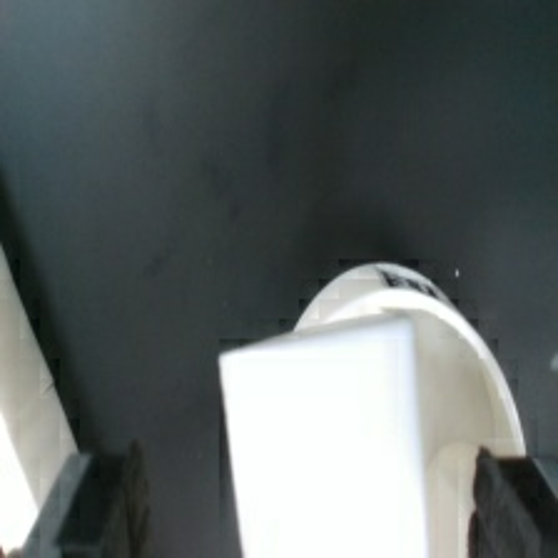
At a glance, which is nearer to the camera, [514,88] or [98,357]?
[514,88]

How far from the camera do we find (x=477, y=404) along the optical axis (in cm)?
16.4

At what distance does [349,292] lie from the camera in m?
0.15

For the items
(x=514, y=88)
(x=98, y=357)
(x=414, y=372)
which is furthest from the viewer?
(x=98, y=357)

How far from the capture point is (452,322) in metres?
0.14

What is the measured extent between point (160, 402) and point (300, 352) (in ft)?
0.44

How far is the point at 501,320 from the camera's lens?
0.565 feet

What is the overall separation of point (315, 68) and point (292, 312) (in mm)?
60

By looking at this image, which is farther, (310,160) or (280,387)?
(310,160)

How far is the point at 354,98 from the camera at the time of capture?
165mm

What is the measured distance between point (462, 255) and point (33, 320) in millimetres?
194

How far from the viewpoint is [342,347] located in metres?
0.07

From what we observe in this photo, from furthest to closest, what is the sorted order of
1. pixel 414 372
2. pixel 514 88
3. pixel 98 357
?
pixel 98 357 > pixel 514 88 > pixel 414 372

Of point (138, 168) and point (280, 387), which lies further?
point (138, 168)

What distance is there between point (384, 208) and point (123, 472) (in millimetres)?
125

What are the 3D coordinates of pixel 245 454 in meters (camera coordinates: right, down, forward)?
(-0.007, 0.019, 0.073)

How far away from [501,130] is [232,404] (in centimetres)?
14.3

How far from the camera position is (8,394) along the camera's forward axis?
0.528ft

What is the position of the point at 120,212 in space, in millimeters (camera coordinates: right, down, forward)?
(-72, -15, 176)

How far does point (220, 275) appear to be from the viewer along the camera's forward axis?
177 mm

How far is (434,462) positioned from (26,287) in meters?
0.19

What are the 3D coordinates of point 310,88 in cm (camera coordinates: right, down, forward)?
(1.1, -4.4, 16.6)

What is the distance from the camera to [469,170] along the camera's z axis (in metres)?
0.17
